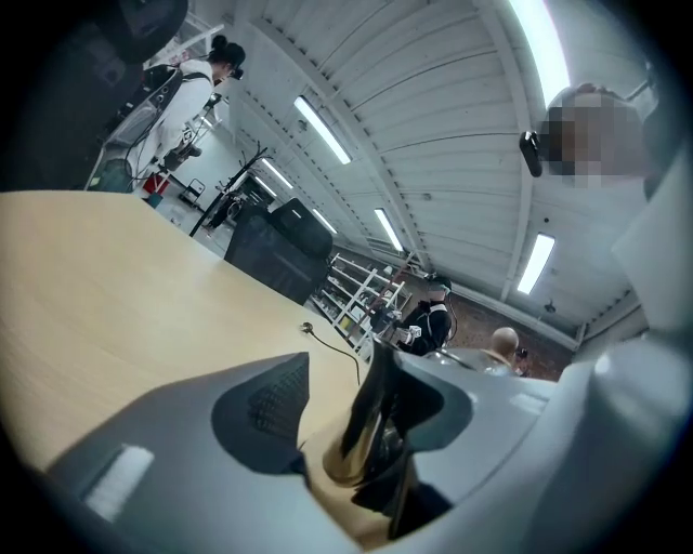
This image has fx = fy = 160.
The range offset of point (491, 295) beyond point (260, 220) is 1.83 m.
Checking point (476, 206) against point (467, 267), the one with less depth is point (476, 206).
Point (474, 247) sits 1.79 m from the camera.
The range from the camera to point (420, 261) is 2.89 m.
